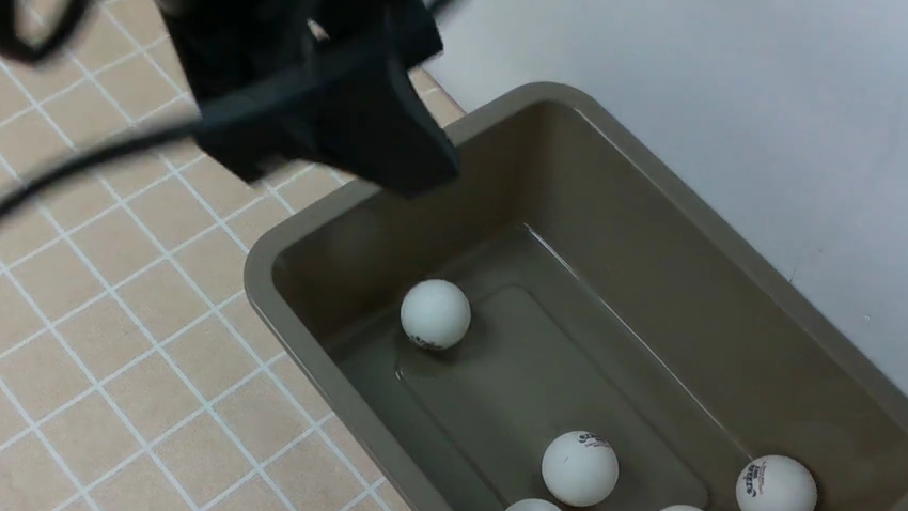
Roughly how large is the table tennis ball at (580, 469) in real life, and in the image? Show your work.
Actual size ≈ 3.9 cm
Edges: (580, 431), (580, 506)
Size in the image = 506 - 431 = 75 px
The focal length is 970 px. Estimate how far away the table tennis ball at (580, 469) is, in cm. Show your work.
Depth = focal length × actual size / size in the image = 970 × 3.9 / 75 = 50.4 cm
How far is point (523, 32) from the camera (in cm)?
56.4
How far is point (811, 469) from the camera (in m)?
0.524
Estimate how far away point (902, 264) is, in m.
0.438
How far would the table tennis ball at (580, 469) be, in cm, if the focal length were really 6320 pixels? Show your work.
Depth = focal length × actual size / size in the image = 6320 × 3.9 / 75 = 328.6 cm
